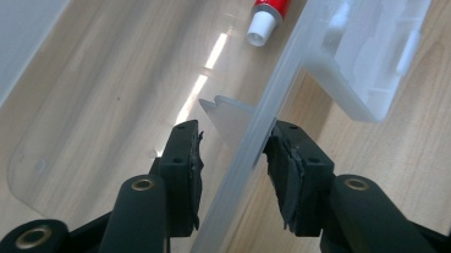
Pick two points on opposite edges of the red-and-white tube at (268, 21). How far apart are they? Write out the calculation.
True size ≈ 1.7 cm
Opposite edges: (253, 16), (277, 25)
Size in the image = √((277 - 253)² + (25 - 16)²) = 26 px
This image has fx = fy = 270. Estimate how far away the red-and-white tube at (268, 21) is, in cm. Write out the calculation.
Depth = focal length · true size / size in the image = 270 · 1.7 / 26 = 17.7 cm
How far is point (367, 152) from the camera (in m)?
0.15
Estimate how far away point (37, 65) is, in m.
0.21
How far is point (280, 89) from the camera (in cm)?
7.6
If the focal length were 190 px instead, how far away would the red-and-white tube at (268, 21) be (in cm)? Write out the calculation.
Depth = focal length · true size / size in the image = 190 · 1.7 / 26 = 12.4 cm
